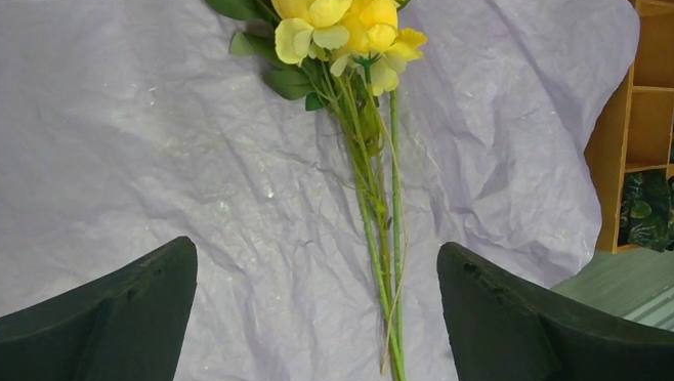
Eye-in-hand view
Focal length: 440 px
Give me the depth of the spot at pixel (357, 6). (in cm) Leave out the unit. 26.3
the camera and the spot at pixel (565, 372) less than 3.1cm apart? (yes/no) No.
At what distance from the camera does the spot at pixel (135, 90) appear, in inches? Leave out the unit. 10.8
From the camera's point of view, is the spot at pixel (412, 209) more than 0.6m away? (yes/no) No.
